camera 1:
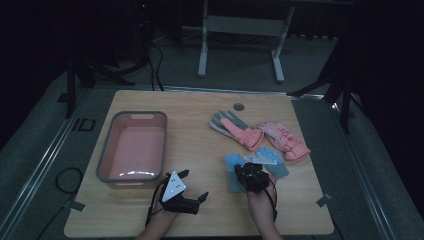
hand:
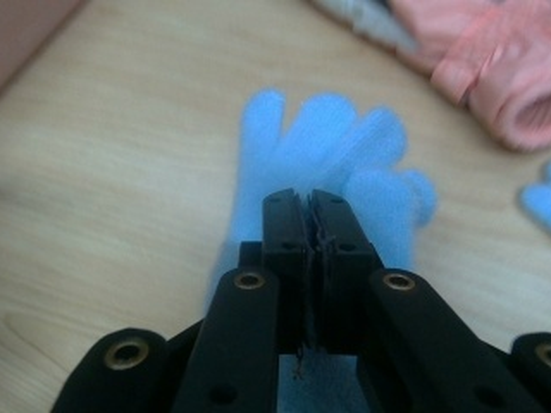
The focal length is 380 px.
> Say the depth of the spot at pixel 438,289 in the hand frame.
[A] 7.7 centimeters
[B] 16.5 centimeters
[B]
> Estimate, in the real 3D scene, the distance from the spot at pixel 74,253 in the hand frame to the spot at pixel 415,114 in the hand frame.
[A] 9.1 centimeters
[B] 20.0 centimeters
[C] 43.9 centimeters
[B]
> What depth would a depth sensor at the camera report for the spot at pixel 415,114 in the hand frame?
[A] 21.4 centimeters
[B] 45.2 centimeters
[A]
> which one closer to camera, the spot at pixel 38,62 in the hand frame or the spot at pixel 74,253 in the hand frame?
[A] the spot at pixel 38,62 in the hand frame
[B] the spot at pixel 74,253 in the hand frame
[B]
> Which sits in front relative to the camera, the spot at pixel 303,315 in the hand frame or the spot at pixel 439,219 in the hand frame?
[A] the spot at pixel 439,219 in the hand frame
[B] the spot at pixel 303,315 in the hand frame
[B]
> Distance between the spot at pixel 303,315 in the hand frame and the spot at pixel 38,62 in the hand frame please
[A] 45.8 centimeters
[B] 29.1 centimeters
[B]
